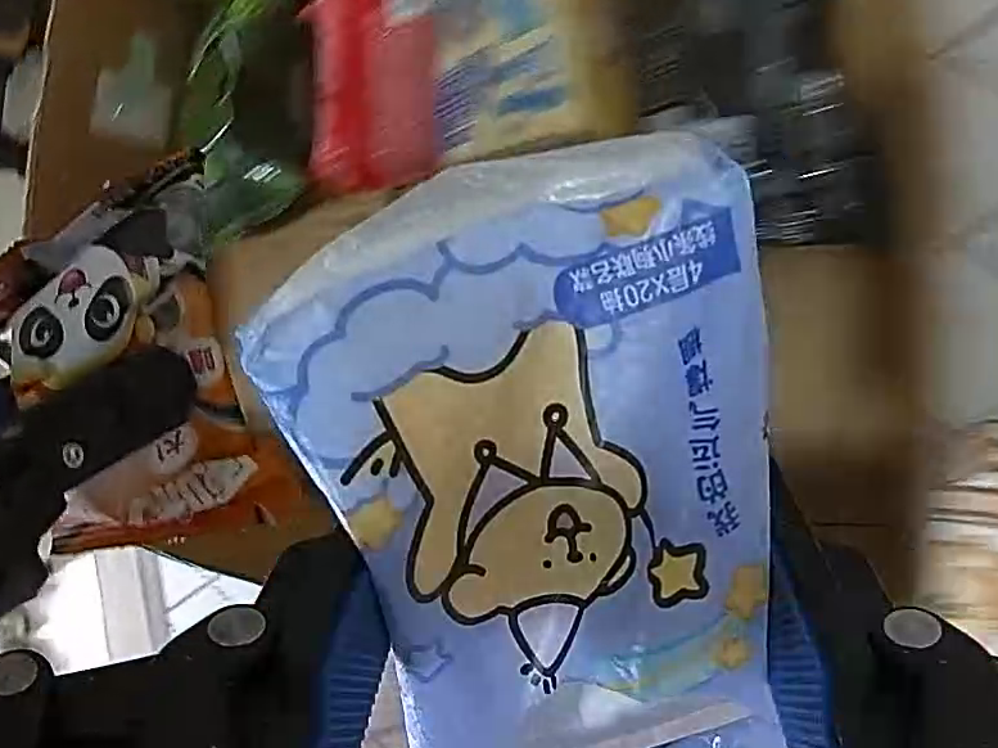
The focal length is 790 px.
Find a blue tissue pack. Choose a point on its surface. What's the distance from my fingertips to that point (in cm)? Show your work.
Where the fingertips would meet: at (577, 489), depth ~ 12.9 cm
Blue tissue pack: at (515, 375), depth ~ 9.1 cm
Forward = object depth - fingertip depth = 9.1 - 12.9 = -3.8 cm
Right of the fingertips ~ -0.8 cm
Down from the fingertips ~ -2.4 cm
Distance = sqrt(forward**2 + right**2 + down**2) = sqrt((-3.8)**2 + (-0.8)**2 + (-2.4)**2) = 4.6 cm
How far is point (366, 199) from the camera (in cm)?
34.3
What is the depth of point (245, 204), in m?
0.332
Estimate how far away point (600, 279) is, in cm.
9.1
